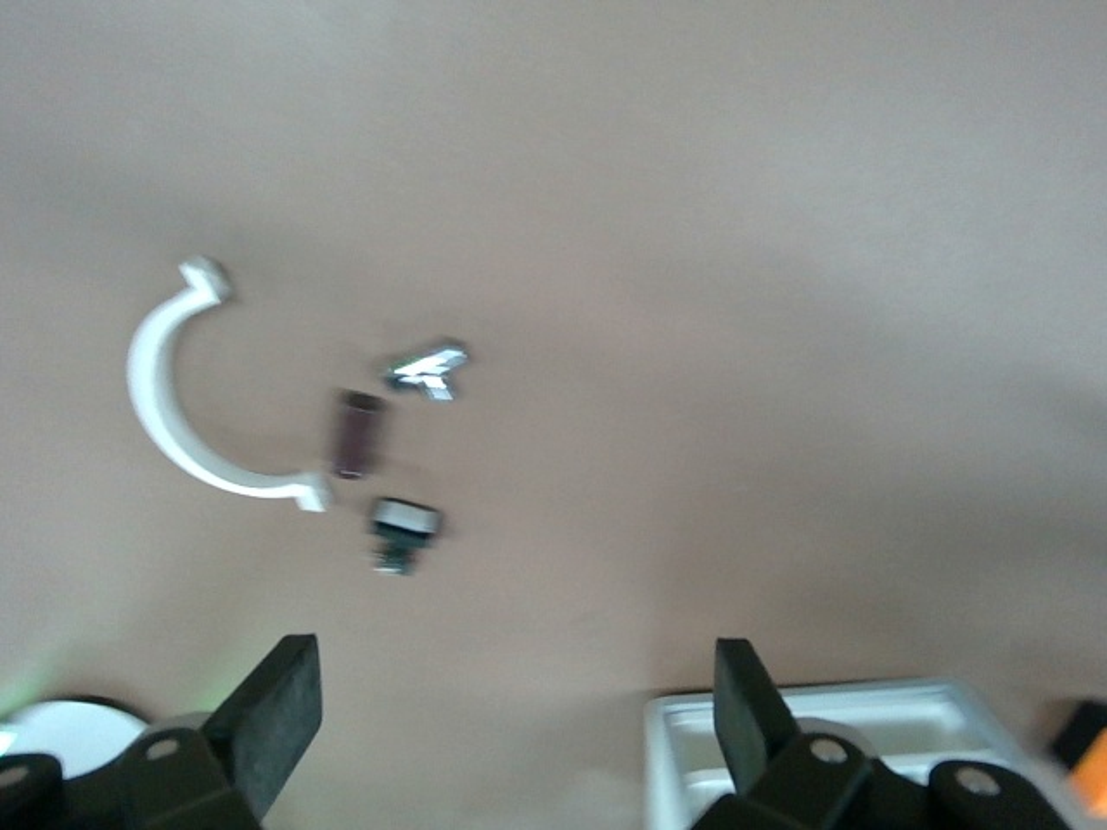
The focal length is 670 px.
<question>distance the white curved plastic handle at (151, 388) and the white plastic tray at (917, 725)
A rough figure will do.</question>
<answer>Around 0.70 meters</answer>
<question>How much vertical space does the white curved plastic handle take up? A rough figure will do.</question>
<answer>Around 0.02 meters</answer>
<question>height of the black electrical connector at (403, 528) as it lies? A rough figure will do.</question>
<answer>Around 0.03 meters</answer>
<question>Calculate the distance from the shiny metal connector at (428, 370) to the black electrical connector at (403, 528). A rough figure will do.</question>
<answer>Around 0.13 meters</answer>
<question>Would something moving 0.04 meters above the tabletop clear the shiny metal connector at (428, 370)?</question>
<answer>Yes</answer>
